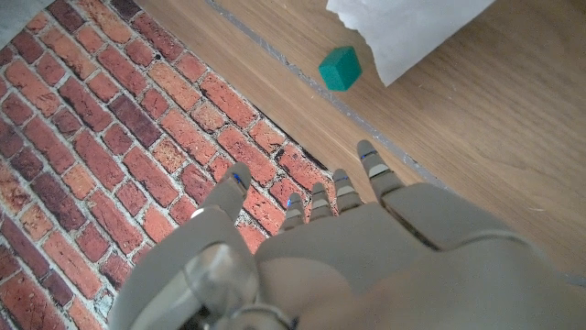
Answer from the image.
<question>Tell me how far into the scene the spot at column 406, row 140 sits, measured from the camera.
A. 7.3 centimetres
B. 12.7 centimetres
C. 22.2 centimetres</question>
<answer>C.</answer>
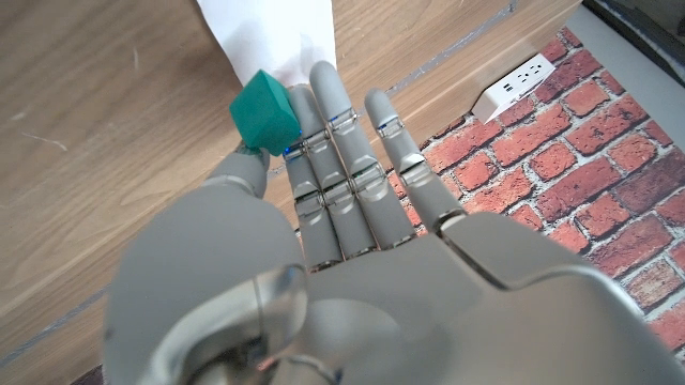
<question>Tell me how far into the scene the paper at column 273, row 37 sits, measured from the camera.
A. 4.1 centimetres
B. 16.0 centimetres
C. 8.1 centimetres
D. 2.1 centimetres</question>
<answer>B.</answer>
